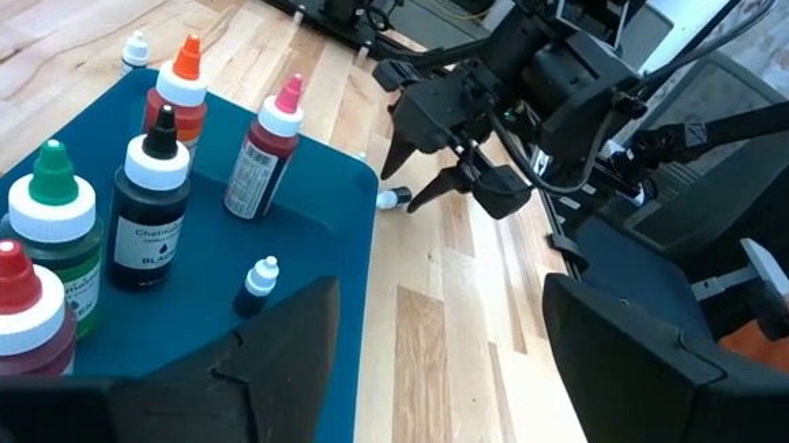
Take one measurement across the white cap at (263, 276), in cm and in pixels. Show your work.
Actual size ~ 2.5 cm
Opposite edges: (248, 292), (277, 263)
Size in the image = sqrt((277 - 248)**2 + (292 - 263)**2) = 41 px
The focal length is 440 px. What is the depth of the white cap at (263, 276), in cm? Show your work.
Distance = focal length * actual size / size in the image = 440 * 2.5 / 41 = 26.8 cm
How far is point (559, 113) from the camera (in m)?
0.30
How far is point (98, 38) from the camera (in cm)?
40.5
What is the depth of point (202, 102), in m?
0.28
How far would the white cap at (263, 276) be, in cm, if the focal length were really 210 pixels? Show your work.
Distance = focal length * actual size / size in the image = 210 * 2.5 / 41 = 12.8 cm
